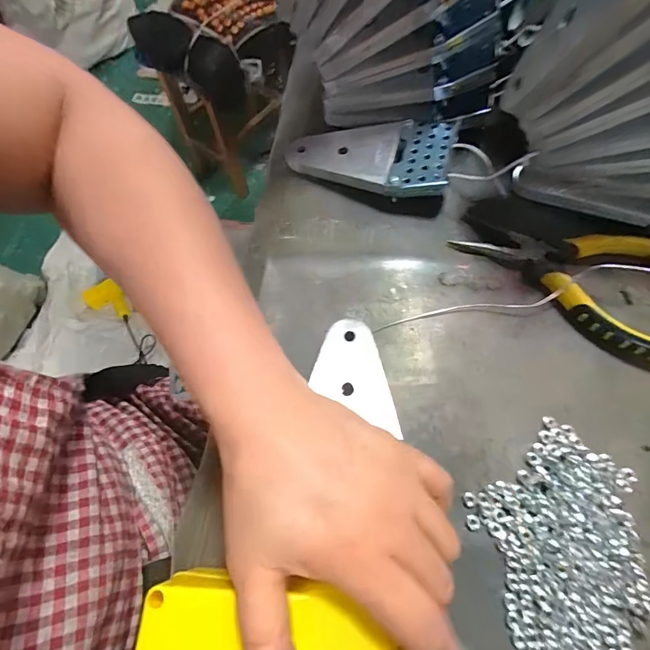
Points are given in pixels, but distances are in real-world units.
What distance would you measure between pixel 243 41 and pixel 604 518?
113.5 centimetres

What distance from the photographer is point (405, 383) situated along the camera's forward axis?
24.4cm

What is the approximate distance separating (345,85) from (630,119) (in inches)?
7.83

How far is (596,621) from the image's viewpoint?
0.621ft

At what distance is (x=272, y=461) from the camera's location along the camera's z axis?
0.17 metres

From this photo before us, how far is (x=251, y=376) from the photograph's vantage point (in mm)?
180

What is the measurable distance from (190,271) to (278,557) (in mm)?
136

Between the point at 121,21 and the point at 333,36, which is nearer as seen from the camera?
the point at 333,36

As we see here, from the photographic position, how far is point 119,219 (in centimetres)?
20.2

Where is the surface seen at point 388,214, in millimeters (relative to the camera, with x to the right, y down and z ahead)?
(50, -87, 297)

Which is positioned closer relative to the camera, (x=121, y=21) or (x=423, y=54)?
(x=423, y=54)

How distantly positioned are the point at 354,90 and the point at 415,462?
287 millimetres

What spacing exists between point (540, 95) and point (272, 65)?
1.07m

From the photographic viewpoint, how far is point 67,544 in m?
0.20

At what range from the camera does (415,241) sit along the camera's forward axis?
28.3 cm

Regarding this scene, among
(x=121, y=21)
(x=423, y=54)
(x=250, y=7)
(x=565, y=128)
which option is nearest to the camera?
(x=565, y=128)

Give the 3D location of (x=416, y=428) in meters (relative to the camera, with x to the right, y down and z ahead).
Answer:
(0.056, 0.063, 0.231)

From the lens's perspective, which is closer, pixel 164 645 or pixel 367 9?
pixel 164 645

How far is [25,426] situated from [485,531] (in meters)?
0.24

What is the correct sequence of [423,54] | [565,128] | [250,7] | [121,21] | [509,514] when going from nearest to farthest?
[509,514] → [565,128] → [423,54] → [250,7] → [121,21]

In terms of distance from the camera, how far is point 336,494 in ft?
0.52

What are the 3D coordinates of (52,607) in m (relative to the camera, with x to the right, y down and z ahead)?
(-0.131, 0.136, 0.183)

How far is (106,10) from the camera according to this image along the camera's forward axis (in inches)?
57.55
